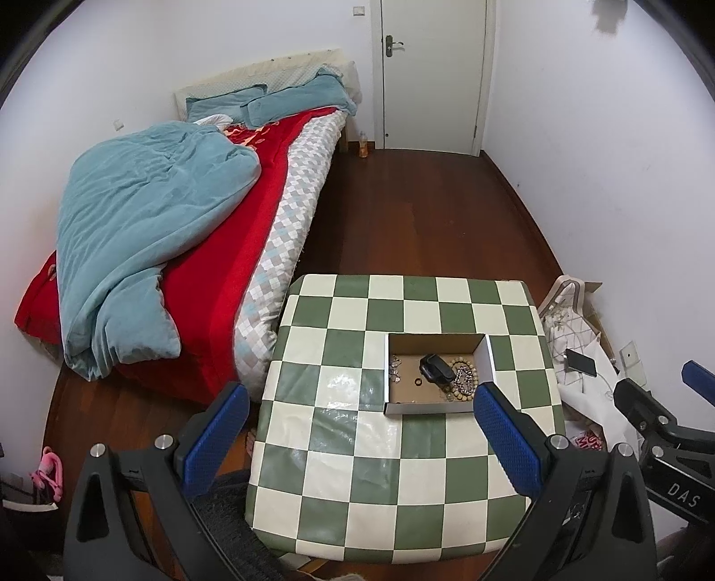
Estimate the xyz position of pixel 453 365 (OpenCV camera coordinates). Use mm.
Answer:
(174, 115, 478)

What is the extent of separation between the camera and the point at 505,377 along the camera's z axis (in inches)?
17.91

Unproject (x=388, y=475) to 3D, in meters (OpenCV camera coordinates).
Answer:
(0.046, 0.271, 0.369)

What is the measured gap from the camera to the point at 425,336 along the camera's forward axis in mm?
449

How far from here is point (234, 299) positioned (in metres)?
0.535

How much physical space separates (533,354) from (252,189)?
918 mm

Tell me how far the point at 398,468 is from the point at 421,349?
0.213 meters

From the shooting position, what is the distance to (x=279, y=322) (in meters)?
0.601

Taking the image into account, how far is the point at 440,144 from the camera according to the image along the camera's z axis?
201.3cm

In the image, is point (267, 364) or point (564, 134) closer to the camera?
point (267, 364)

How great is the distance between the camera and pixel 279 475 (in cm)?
36.9

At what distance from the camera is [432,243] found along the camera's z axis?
134.3 centimetres

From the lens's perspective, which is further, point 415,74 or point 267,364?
point 415,74

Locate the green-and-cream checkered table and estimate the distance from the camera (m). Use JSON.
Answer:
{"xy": [340, 474], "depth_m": 0.373}

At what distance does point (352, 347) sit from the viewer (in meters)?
0.512

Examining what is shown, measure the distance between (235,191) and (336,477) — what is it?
783 millimetres

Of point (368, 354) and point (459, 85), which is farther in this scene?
point (459, 85)

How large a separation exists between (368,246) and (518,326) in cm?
92.4
